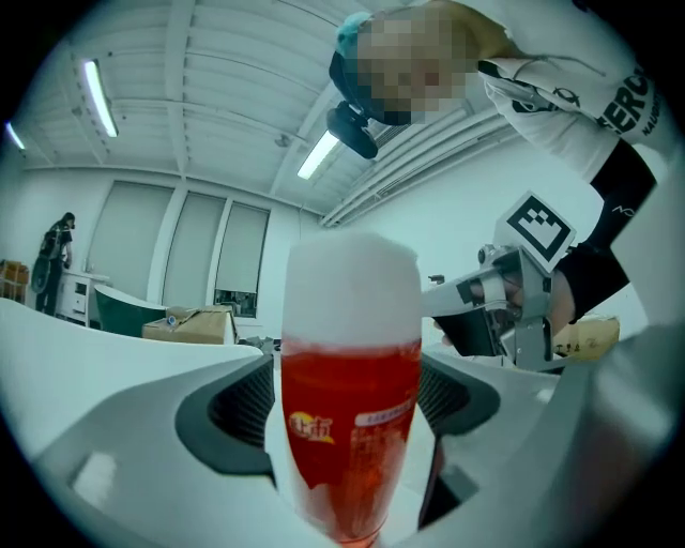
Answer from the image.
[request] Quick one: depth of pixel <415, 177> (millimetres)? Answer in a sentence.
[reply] Pixel <415, 177> sits 1963 mm from the camera.
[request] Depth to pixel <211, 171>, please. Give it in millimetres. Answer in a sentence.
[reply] The range from the camera to pixel <211, 171> is 2025 mm.
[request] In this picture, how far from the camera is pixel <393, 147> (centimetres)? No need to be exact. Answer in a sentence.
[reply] In this image, the depth of pixel <393, 147> is roughly 162 cm.
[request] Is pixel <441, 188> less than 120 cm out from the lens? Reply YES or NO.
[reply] NO
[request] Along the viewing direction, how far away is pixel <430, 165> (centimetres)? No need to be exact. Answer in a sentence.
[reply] The distance from the camera to pixel <430, 165> is 176 cm.
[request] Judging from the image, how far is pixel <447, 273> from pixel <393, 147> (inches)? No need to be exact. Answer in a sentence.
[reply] A string stretched from pixel <447, 273> to pixel <393, 147> would measure 64 in.
